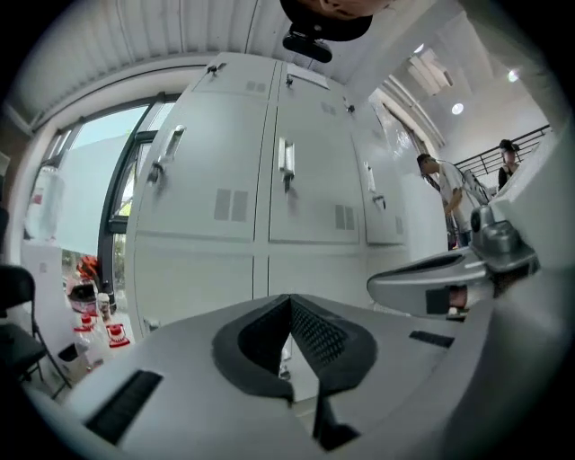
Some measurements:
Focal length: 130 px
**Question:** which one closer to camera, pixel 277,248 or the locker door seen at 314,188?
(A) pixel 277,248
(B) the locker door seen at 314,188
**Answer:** A

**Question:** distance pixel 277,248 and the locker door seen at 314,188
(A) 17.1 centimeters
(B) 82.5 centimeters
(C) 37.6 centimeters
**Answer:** A

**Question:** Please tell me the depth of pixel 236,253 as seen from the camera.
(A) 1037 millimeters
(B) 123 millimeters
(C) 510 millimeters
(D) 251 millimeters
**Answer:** D

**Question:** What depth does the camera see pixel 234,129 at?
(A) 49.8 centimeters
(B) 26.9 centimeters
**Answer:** B

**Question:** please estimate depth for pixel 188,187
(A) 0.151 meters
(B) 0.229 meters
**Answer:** B

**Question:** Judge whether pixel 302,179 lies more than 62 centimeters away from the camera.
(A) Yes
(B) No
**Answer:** B

